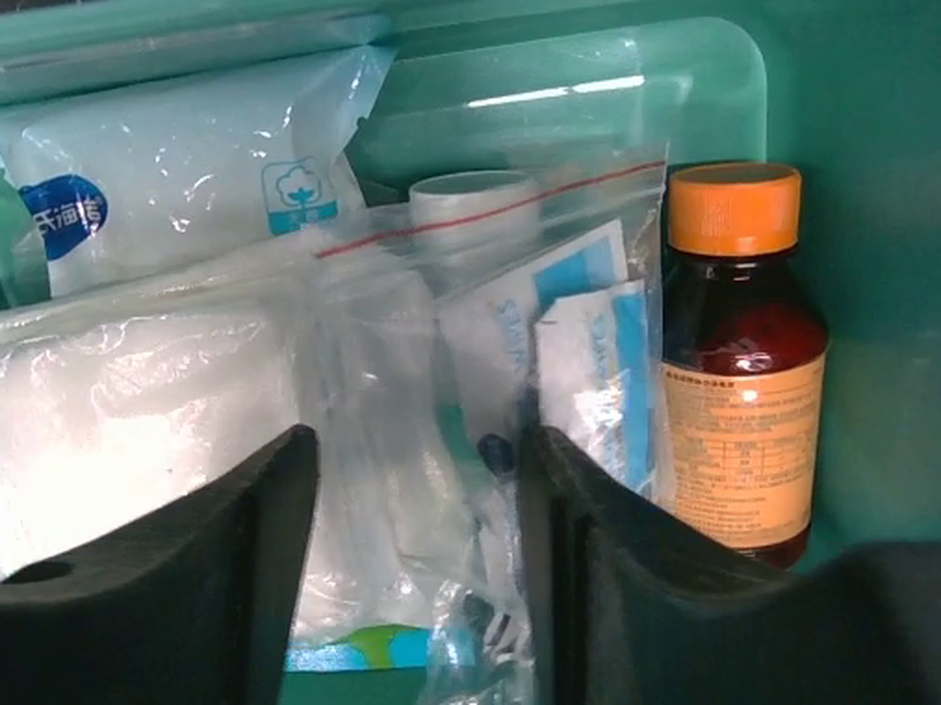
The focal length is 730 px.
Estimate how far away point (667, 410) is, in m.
0.171
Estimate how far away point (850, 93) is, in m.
0.155
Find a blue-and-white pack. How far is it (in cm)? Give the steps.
Position in the image: (154, 177)
Edges: (173, 79), (204, 258)
Span in pixels = sqrt((204 - 173)^2 + (258 - 79)^2) = 182 px
Physical span ≈ 3.3 cm
Distance from the camera = focal length * physical span / span in pixels = 730 * 3.3 / 182 = 13.2 cm
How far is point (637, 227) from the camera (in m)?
0.156
